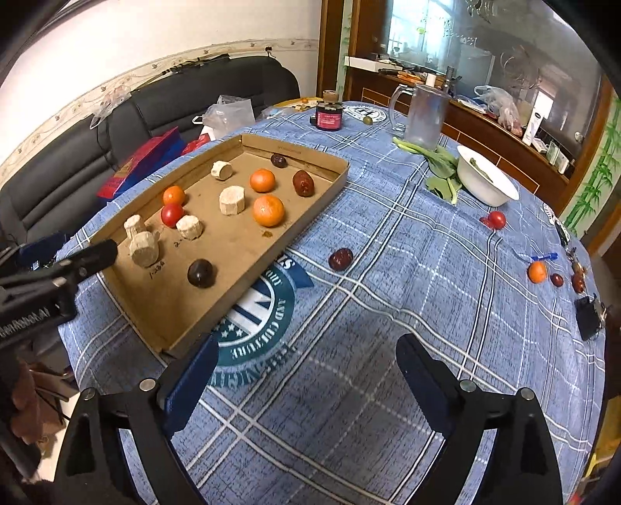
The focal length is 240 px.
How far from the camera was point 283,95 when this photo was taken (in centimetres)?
109.3

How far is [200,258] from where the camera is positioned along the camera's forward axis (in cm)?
23.4

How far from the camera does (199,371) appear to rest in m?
0.082

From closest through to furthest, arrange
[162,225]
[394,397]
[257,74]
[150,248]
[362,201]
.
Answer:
[394,397] → [150,248] → [162,225] → [362,201] → [257,74]

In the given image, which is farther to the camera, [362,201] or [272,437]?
[362,201]

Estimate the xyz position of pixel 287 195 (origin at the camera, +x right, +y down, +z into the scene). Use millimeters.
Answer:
(-26, -95, 301)

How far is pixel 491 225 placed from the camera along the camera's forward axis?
11.33 inches

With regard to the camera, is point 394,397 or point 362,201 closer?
point 394,397

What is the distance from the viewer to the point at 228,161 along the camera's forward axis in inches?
14.05

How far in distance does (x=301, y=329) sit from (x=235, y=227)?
0.140m

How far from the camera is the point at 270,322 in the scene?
0.198 m

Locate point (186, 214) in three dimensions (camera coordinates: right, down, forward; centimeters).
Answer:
(-15.6, -6.9, 27.4)

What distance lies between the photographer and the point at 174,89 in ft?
2.455

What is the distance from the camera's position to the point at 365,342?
193mm

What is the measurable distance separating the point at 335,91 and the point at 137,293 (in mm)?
490

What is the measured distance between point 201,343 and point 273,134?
422 millimetres

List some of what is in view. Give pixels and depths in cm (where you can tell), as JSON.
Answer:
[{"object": "red tomato", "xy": [171, 215], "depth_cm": 24.3}, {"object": "shallow cardboard tray", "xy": [232, 287], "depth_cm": 18.8}, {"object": "white bowl", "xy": [486, 180], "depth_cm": 28.4}, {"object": "small orange", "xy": [537, 272]}, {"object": "dark jar", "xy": [328, 115], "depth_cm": 41.8}, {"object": "glass pitcher", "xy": [425, 116]}]

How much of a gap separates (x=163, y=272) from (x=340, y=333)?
7.47 inches
